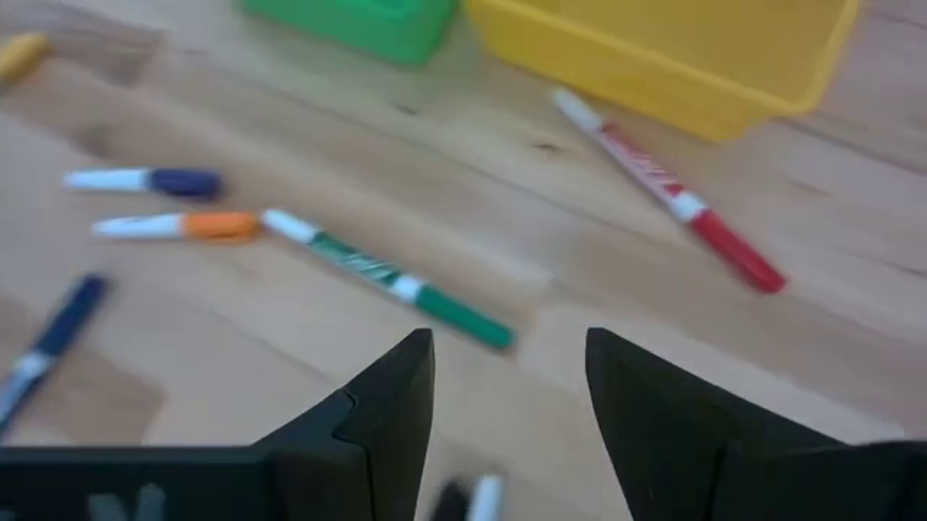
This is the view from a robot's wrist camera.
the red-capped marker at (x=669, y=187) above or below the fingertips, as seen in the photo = Above.
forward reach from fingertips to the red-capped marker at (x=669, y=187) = 0.12 metres.
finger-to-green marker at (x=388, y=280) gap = 0.12 metres.
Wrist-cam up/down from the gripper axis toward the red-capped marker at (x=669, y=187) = Up.
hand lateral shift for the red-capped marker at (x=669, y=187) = Right by 0.08 metres.
